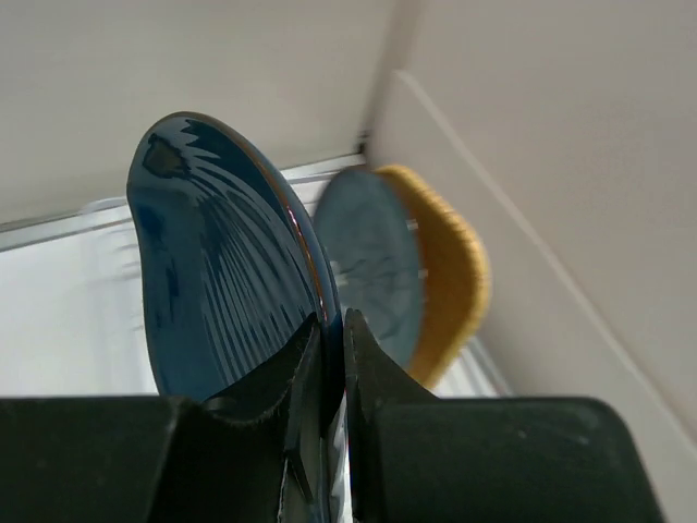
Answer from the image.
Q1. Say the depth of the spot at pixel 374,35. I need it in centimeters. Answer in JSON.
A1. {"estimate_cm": 53.3}

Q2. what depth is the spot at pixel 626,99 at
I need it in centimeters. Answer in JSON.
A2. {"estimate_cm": 35.3}

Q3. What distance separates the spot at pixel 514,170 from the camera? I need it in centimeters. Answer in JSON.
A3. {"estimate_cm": 47.4}

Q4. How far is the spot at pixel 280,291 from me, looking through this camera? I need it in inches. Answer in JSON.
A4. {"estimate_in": 5.8}

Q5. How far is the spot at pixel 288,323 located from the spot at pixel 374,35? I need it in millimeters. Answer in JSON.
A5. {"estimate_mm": 495}

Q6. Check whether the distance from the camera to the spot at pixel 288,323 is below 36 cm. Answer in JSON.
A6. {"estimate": true}

